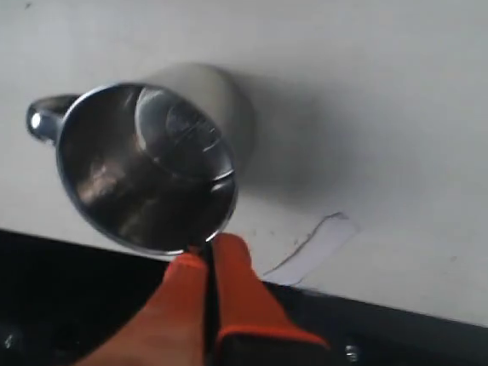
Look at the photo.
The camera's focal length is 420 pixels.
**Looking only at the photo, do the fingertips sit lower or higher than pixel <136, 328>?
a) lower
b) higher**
b)

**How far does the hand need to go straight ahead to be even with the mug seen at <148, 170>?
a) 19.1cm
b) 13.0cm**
b)

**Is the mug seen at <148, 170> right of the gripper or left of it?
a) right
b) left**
b)

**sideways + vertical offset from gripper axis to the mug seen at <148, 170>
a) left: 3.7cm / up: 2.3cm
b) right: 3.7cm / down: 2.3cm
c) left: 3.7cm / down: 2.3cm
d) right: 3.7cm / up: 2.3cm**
c)

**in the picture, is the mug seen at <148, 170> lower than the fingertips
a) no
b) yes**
a)

